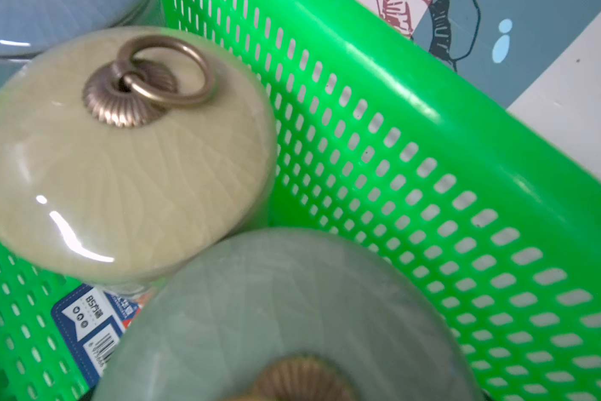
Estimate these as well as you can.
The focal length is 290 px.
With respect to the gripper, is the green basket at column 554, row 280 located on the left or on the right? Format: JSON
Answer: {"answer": "right"}
